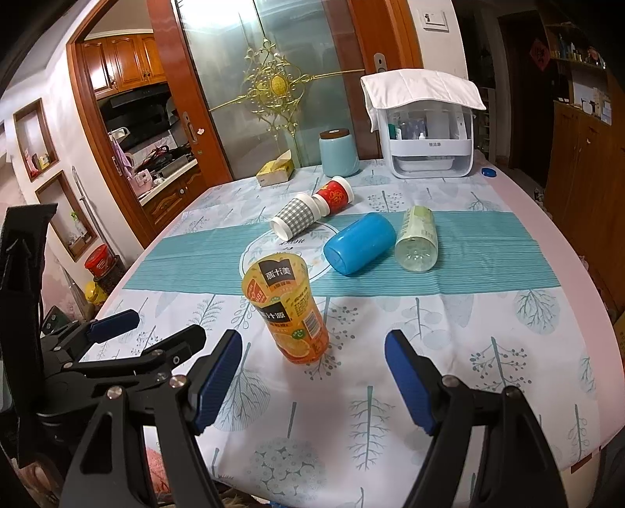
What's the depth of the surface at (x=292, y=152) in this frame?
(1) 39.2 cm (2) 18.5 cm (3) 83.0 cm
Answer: 3
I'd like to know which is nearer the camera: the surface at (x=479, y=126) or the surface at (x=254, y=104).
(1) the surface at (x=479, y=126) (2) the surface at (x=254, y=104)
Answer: 2
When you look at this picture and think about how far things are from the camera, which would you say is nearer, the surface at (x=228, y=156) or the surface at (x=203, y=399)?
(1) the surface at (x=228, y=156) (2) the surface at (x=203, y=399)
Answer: 2
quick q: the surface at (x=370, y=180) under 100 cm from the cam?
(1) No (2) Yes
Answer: 2
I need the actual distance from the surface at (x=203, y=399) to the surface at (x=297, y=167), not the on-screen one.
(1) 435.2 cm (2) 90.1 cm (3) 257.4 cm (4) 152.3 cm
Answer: 2
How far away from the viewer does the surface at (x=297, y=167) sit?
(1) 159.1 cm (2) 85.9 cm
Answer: 2
